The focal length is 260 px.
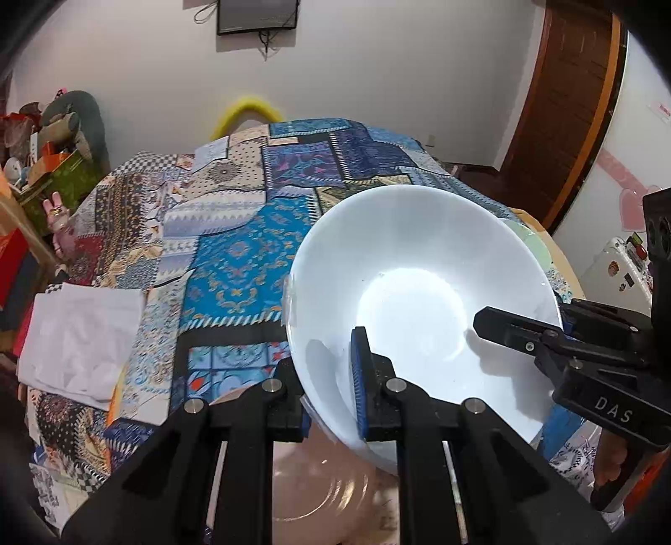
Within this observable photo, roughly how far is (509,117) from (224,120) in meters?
2.24

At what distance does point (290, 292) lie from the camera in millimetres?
90

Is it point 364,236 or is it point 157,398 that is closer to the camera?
point 364,236

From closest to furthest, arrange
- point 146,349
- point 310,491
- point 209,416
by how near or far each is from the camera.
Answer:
1. point 209,416
2. point 310,491
3. point 146,349

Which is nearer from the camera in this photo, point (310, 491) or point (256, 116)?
point (310, 491)

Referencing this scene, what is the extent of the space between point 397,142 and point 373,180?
268 mm

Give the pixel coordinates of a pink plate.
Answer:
[327,495]

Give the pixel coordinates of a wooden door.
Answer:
(562, 118)

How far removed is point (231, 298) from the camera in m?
0.32

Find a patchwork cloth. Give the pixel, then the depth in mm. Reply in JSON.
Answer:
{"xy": [235, 260], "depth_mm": 355}

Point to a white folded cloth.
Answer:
(80, 336)

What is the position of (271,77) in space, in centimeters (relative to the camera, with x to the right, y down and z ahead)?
(-34.9, -103.4, 106.3)

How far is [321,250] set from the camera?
108 millimetres

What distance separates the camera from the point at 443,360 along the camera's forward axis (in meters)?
0.13

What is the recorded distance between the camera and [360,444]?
6.9 cm

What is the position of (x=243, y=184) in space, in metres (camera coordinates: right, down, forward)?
(-0.221, -0.206, 0.560)

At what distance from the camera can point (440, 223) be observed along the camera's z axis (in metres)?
0.14

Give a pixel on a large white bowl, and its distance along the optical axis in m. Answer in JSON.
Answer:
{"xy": [420, 294], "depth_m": 0.149}

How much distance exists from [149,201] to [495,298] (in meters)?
0.86

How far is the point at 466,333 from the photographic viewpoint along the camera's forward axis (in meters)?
0.14

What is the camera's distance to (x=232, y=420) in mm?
63

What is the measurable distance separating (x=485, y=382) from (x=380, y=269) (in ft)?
0.31
